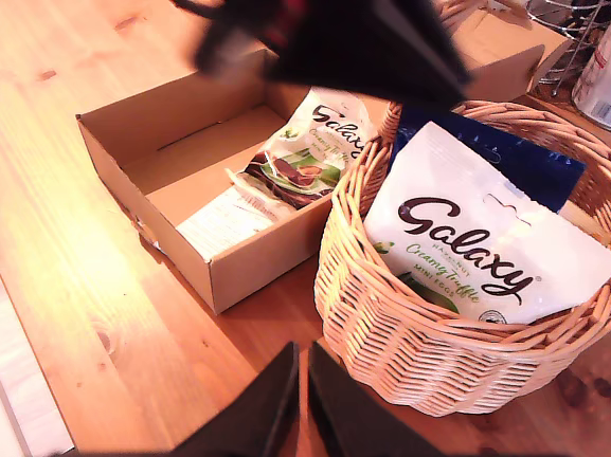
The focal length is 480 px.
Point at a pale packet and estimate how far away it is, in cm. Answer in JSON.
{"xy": [482, 251], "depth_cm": 24.4}
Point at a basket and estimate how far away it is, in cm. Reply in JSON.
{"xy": [434, 362], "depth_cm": 26.5}
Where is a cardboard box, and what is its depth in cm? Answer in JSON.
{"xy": [162, 145], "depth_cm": 47.4}
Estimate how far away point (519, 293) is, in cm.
23.8
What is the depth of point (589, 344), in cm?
24.6
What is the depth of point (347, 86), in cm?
19.5
